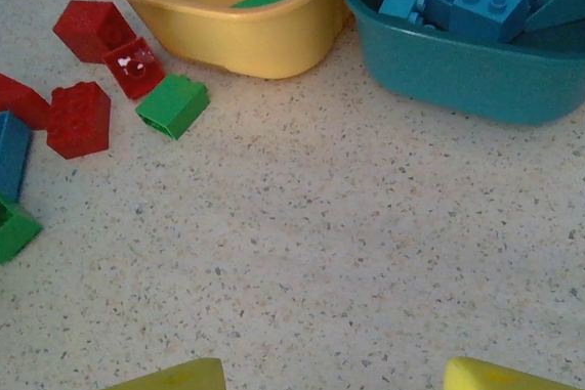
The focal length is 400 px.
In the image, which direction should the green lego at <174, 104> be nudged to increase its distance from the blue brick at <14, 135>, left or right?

right

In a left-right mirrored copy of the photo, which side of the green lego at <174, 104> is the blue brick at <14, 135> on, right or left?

right

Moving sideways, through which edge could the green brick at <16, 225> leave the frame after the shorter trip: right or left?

left

